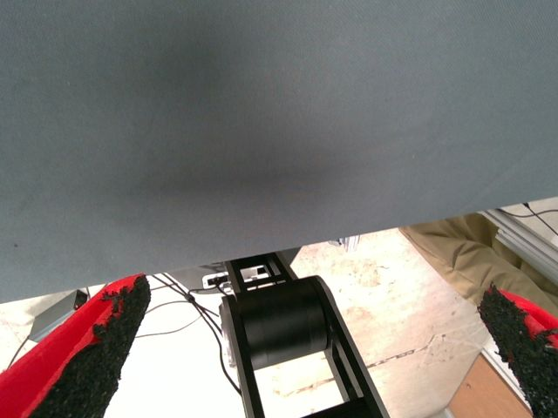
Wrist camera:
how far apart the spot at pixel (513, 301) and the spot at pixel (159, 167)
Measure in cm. 15.3 centimetres
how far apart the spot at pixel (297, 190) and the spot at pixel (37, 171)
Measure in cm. 13.1 centimetres
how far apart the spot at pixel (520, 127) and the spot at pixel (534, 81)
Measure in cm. 3.1 centimetres
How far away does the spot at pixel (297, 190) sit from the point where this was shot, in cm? 20.5 centimetres
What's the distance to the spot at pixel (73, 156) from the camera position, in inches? 6.0 inches
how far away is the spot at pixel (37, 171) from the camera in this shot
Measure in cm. 15.3 centimetres
